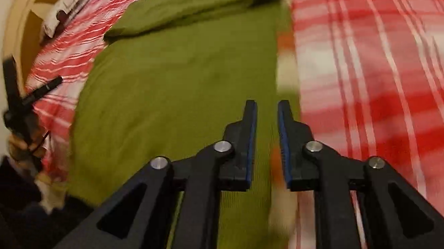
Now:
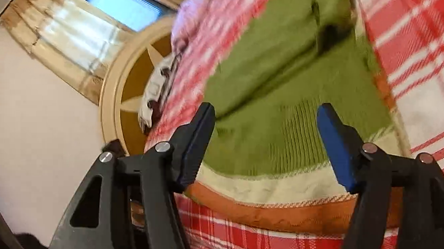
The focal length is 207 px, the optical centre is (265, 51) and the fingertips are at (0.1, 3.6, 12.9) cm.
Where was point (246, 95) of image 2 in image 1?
[169, 21]
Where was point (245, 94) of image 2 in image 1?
[168, 20]
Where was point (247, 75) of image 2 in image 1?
[178, 5]
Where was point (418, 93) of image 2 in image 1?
[315, 50]
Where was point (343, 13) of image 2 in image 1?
out of view
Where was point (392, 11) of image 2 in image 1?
[316, 2]
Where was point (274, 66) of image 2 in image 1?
[205, 5]
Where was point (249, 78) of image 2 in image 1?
[177, 9]
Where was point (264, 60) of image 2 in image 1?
out of view
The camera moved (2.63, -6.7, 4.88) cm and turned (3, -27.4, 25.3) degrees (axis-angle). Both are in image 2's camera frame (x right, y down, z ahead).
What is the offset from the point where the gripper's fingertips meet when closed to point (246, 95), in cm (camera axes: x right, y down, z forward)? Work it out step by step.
Match in image 1: (169, 21)
Lens distortion: small
With the camera's turn undone = (169, 21) rotated by (-3, 27.4, -25.3) degrees = (270, 53)
Disparity in y = 53 - 95 = -42 px
Pixels from centre = 53 - 51 = 2 px
Depth = (focal length * move down - pixels from centre * move ahead) / disparity = (207 * (-6.7) - 2 * 4.88) / (-42) = (-1386.9 - 9.76) / (-42) = -1396.66 / (-42) = 33.3 cm
Right of the camera = (x - centre x) * depth / focal length = (246 - 265) * 33.3 / 207 = -3.1 cm
Down from the camera = (y - centre y) * depth / focal length = (95 - 51) * 33.3 / 207 = 7.1 cm
From the fingertips = (right, down, depth) - fingertips = (-3.1, 7.1, 33.3) - (0.1, 3.6, 12.9) = (-3.2, 3.5, 20.4) cm
Would closing now pinch that exact spot? no
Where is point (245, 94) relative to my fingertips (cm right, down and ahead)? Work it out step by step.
Match in image 1: (168, 20)
Lens distortion: noticeable, but triangulation still works here
With the camera's turn undone = (168, 20) rotated by (-3, 27.4, -25.3) degrees = (269, 53)
Disparity in y = 53 - 94 = -41 px
Pixels from centre = 53 - 51 = 2 px
Depth = (focal length * move down - pixels from centre * move ahead) / disparity = (207 * (-6.7) - 2 * 4.88) / (-41) = (-1386.9 - 9.76) / (-41) = -1396.66 / (-41) = 34.1 cm
Right of the camera = (x - centre x) * depth / focal length = (245 - 265) * 34.1 / 207 = -3.3 cm
Down from the camera = (y - centre y) * depth / focal length = (94 - 51) * 34.1 / 207 = 7.1 cm
From the fingertips = (right, down, depth) - fingertips = (-3.3, 7.1, 34.1) - (0.1, 3.6, 12.9) = (-3.4, 3.5, 21.2) cm
Would closing now pinch that exact spot? no
